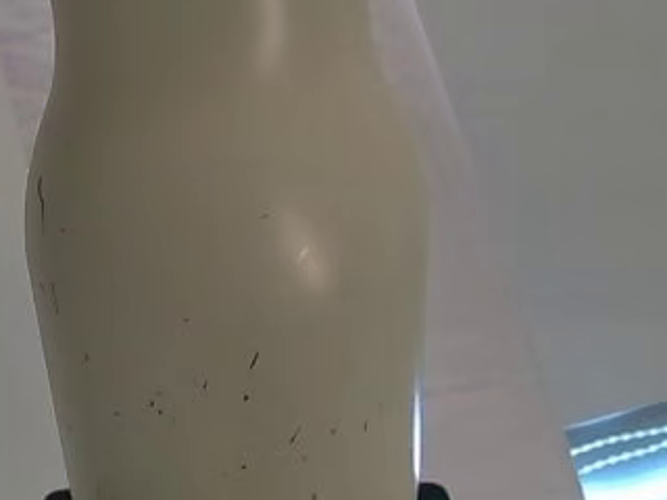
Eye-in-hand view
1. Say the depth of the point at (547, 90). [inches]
30.2 in
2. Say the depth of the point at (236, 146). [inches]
4.3 in
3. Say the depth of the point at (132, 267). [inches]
4.4 in
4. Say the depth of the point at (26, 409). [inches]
16.6 in
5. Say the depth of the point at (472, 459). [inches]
23.0 in
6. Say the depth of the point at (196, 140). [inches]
4.2 in
